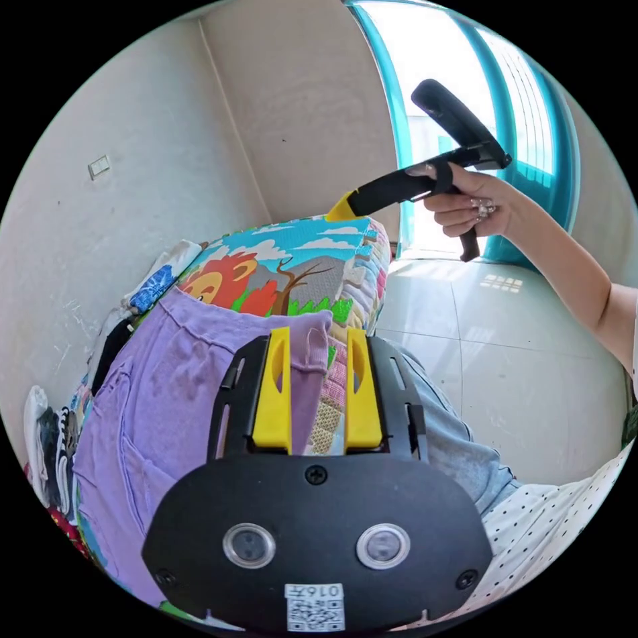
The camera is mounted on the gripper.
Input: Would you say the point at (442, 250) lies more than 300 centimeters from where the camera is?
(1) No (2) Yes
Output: 1
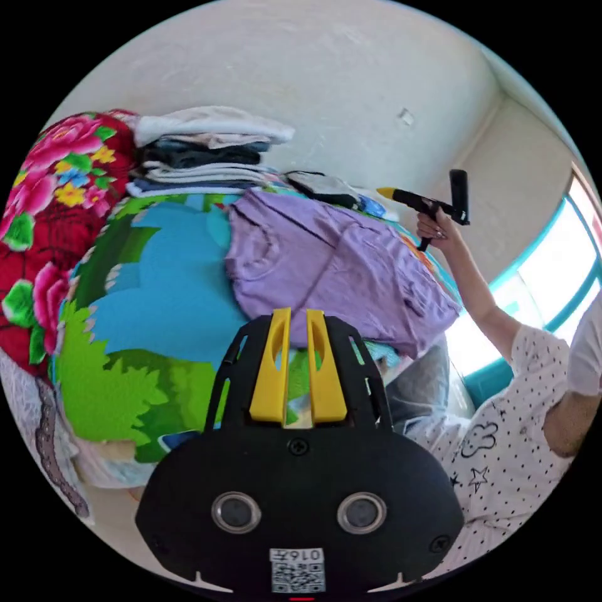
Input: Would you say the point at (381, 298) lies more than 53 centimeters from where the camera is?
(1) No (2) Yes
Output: 1
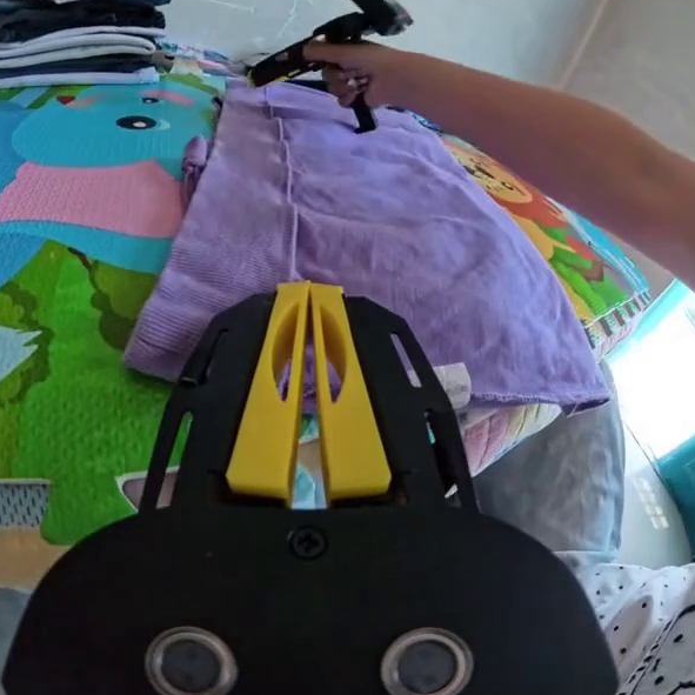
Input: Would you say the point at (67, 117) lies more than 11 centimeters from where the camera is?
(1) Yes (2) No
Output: 1
